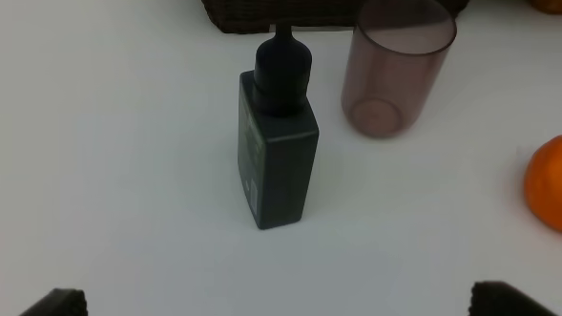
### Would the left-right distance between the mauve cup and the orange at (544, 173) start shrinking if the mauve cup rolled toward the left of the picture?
No

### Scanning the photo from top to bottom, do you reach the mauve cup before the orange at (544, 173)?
Yes

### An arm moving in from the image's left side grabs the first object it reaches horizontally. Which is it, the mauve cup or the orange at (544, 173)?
The mauve cup

